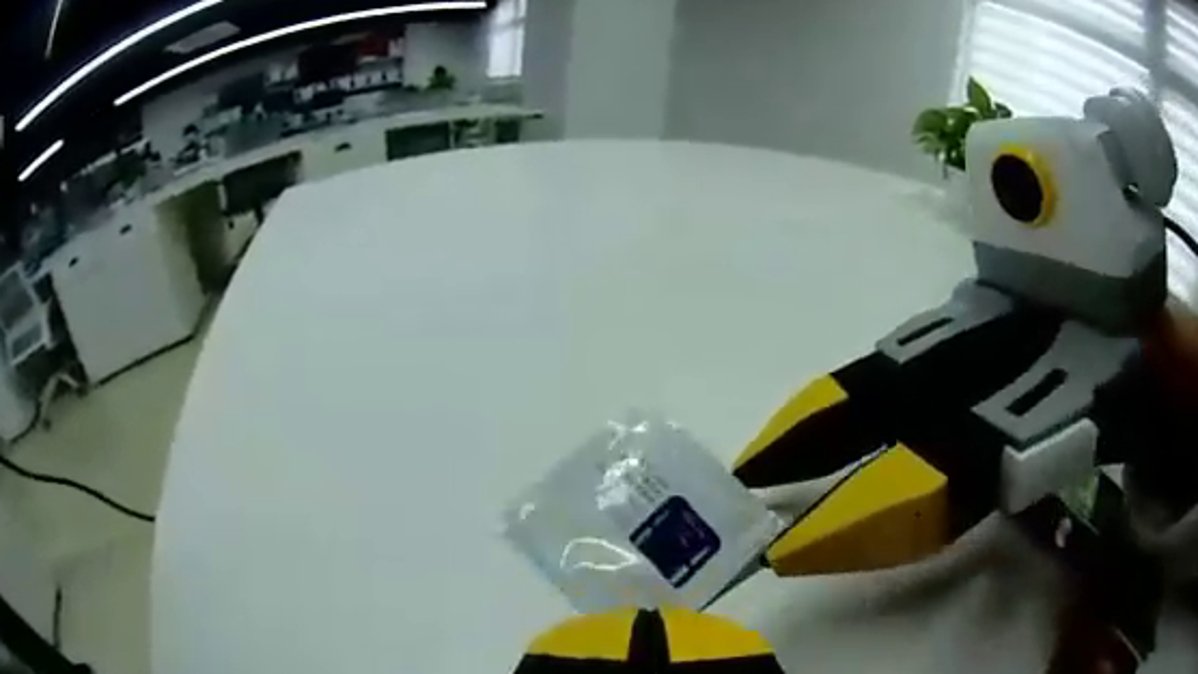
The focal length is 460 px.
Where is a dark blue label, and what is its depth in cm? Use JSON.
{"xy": [675, 539], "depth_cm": 13.7}
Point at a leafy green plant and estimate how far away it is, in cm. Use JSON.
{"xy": [944, 125], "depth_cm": 79.2}
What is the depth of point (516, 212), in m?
0.405
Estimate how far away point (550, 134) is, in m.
2.416
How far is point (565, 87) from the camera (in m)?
2.154
